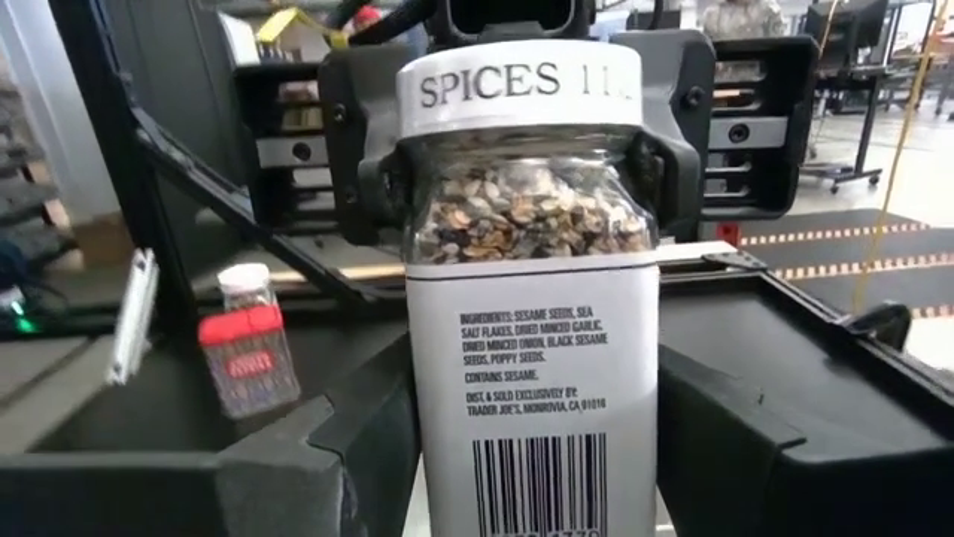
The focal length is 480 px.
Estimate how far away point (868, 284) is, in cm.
240.1
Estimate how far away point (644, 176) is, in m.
0.084
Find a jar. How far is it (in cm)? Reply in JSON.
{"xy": [531, 237], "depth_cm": 7.6}
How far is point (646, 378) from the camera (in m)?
0.080
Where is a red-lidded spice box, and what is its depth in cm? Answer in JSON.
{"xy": [243, 342], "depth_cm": 41.4}
